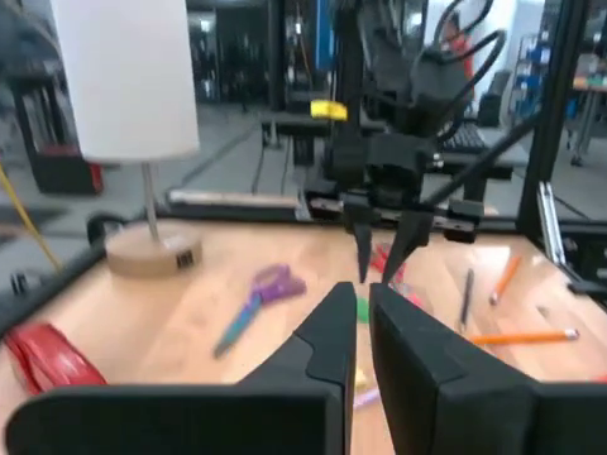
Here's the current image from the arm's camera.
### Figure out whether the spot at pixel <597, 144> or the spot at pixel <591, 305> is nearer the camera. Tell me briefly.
The spot at pixel <591, 305>, it seems.

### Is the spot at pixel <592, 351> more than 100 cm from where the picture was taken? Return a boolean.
False

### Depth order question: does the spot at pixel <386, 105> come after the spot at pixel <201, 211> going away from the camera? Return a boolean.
False

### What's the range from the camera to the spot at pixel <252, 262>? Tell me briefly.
64.5 cm or so.

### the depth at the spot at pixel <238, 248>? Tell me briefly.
Close to 69.0 cm.

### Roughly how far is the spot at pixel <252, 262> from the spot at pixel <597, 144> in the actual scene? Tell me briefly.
Approximately 604.4 cm.

